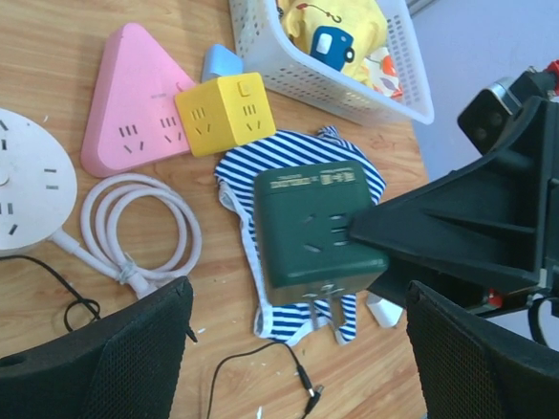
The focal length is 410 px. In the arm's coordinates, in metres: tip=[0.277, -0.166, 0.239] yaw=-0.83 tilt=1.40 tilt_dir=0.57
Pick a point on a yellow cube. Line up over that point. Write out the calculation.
Yellow cube: pixel (225, 112)
Spot straight below the gripper: (81, 355)
Offset right in the picture ≈ 0.039 m
Offset up in the picture ≈ 0.194 m
Picture right, in the arm's axes = (cos(yaw), sin(yaw)) = (cos(-0.83), sin(-0.83)) = (0.675, -0.738)
Picture up, in the arm's axes = (-sin(yaw), cos(yaw)) = (0.738, 0.675)
Move = offset right × picture right + offset up × picture up = 0.039 × (0.675, -0.738) + 0.194 × (0.738, 0.675) = (0.169, 0.102) m
Goal = tip + move = (0.277, -0.166) + (0.169, 0.102) = (0.446, -0.064) m
Length of the move = √(0.169² + 0.102²) = 0.197 m
Already lined up (within 0.02 m)? 0.197 ≥ 0.02, so no
